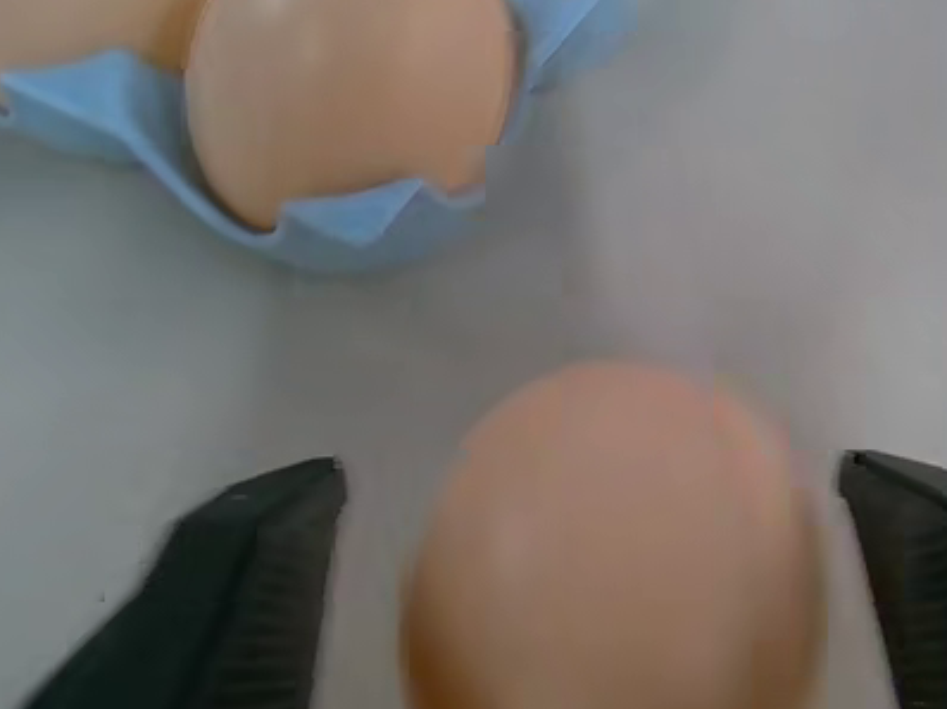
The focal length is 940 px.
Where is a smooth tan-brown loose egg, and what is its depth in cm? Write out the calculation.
Position in the image: (612, 615)
Endpoints: (417, 554), (807, 702)
Span in pixels = sqrt((807 - 417)^2 + (702 - 554)^2) = 417 px
Physical span ≈ 3.8 cm
Distance = focal length * physical span / span in pixels = 940 * 3.8 / 417 = 8.6 cm
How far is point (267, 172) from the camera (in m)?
0.119
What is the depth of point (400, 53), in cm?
11.4
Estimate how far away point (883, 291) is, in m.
0.144
